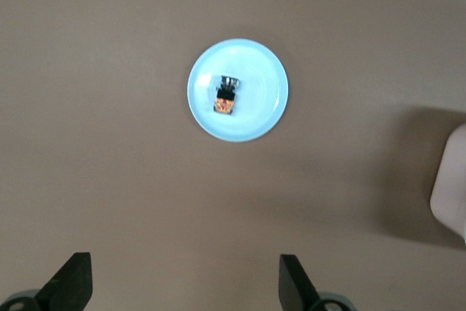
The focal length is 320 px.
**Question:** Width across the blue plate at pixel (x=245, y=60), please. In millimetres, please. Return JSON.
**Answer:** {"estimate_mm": 187}

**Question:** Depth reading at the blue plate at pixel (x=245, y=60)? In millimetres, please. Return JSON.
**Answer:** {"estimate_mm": 594}

